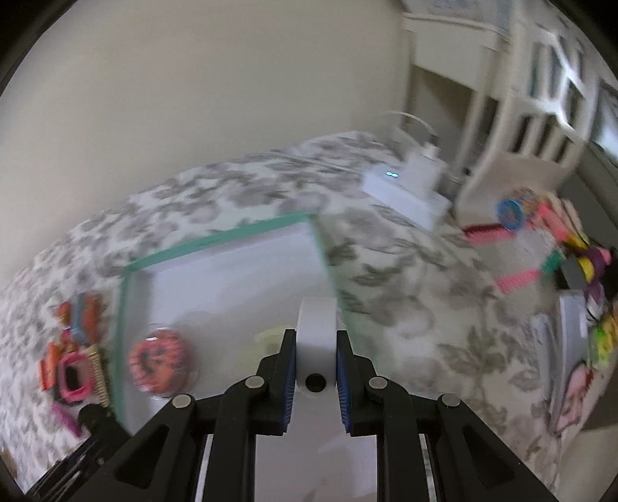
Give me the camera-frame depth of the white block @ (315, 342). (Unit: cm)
The depth is 10.2 cm.
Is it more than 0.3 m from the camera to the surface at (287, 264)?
no
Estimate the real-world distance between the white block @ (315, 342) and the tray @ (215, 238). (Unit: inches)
Estimated: 7.4 in.
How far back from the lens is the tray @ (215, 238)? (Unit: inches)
About 9.8 in from the camera.
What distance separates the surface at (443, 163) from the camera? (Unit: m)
The camera is 0.234 m from the surface at (443, 163).
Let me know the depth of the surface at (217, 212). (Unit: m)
I'd say 0.310 m.
